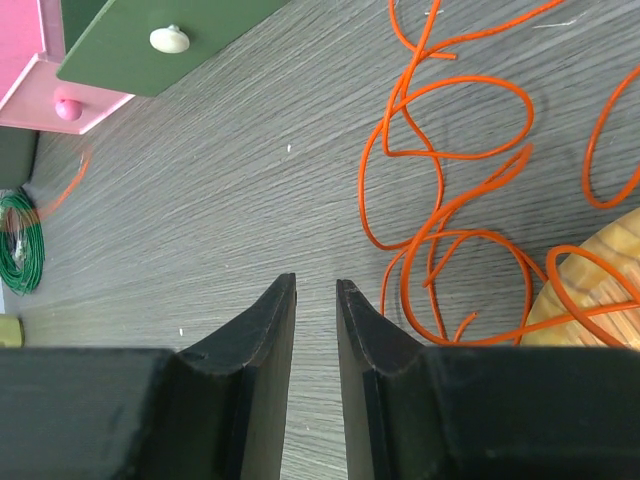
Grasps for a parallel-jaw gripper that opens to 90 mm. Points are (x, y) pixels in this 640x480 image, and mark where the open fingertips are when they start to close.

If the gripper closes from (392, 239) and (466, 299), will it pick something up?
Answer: Yes

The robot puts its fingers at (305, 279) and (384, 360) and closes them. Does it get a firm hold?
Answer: No

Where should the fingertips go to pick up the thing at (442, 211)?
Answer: [[391, 222], [478, 275]]

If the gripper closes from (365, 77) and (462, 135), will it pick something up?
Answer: No

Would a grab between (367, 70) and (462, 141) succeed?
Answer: No

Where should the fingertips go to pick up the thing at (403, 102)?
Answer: [[367, 167], [469, 29]]

